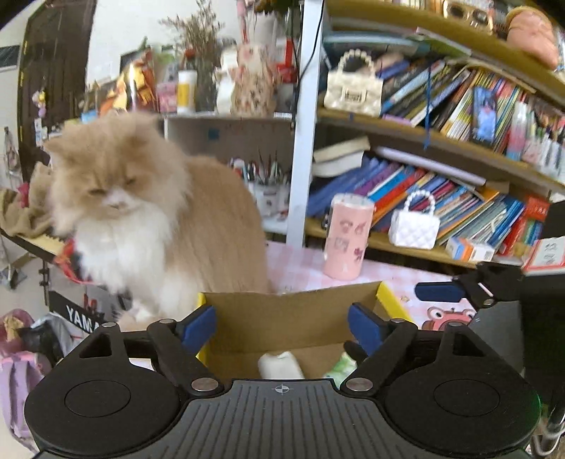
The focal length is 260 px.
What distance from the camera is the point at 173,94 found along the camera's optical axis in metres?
0.632

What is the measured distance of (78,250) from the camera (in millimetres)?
274

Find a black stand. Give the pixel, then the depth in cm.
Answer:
[76, 314], 81.2 cm

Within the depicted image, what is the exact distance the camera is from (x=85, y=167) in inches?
7.73

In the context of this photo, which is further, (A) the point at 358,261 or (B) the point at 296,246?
(B) the point at 296,246

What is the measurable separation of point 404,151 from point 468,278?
508 mm

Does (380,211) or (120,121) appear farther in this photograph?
(380,211)

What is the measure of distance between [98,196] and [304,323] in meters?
0.293

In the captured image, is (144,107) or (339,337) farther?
(144,107)

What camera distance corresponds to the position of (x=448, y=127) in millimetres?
504

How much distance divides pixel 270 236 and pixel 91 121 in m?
0.542

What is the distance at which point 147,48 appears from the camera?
0.739m

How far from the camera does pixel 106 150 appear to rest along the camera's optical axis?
20.2 cm

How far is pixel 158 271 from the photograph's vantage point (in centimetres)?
29.8

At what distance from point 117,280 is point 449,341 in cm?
33.9

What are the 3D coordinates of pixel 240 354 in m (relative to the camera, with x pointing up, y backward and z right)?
(-0.157, -0.347, -0.061)

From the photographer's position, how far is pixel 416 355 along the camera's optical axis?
0.263 feet

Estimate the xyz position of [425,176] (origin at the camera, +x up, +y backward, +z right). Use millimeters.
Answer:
(170, -582, 358)
